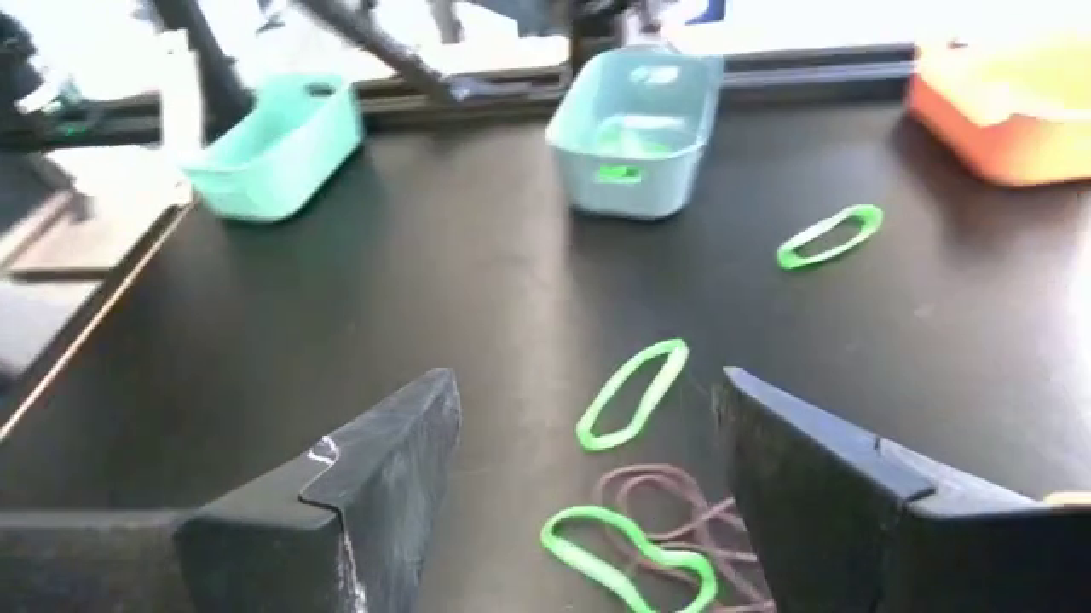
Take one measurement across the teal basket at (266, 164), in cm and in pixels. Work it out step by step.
Actual size ≈ 16.3 cm
Edge pixels: (217, 212), (347, 80)
Apparent size = √((347 − 217)² + (212 − 80)²) = 185 px
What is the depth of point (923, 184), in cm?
40.2
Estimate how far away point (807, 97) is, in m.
0.502
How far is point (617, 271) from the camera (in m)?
0.369
